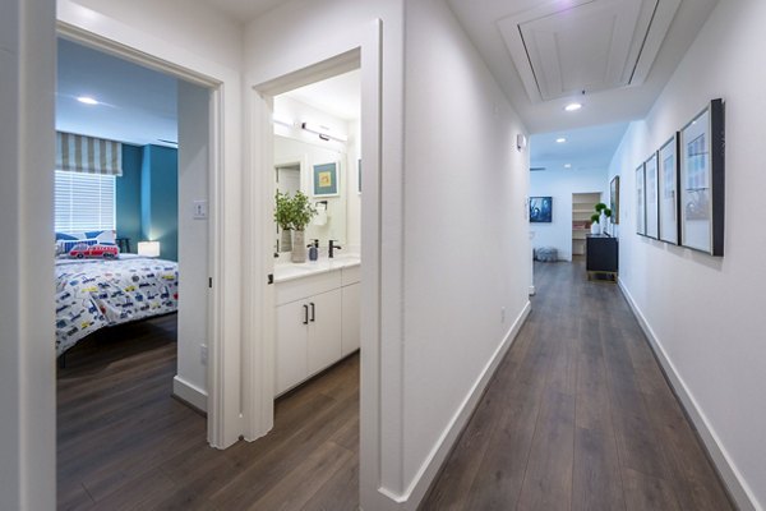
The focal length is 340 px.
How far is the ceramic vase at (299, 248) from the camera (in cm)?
297.7
